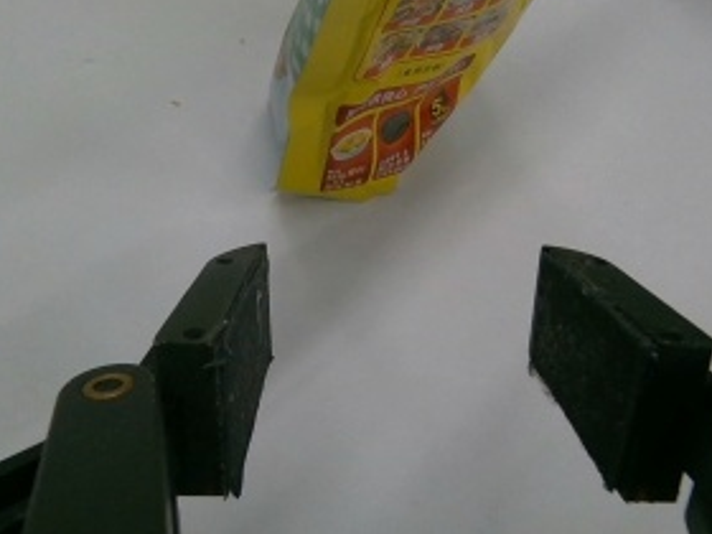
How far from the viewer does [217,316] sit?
78mm

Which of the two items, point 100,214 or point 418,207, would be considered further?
point 418,207

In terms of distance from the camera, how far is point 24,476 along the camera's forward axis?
0.214 feet

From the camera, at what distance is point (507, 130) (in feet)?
0.726

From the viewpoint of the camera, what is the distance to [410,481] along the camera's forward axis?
0.503 feet

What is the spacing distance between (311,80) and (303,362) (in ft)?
0.256

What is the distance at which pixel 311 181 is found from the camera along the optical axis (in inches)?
6.57

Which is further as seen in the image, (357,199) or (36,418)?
(357,199)

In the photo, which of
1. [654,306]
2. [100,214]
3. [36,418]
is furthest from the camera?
[100,214]

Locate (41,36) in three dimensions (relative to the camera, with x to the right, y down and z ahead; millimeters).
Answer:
(-108, -79, 188)

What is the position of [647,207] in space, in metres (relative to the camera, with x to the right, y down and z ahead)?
(0.116, -0.024, 0.221)

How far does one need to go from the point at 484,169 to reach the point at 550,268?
0.389ft

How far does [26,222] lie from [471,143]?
15.5 centimetres

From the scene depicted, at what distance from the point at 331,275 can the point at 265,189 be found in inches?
1.46

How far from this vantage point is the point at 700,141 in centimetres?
24.6

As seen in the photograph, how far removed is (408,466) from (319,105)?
101mm

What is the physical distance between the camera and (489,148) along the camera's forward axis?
21.5cm

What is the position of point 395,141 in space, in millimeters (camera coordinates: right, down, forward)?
(12, -39, 172)

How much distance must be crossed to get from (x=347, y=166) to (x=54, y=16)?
12.2 centimetres

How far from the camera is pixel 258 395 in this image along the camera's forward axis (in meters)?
0.096

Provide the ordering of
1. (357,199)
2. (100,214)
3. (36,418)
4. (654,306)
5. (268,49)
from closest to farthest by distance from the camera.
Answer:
1. (654,306)
2. (36,418)
3. (100,214)
4. (357,199)
5. (268,49)

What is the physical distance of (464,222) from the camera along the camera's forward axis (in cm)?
19.6
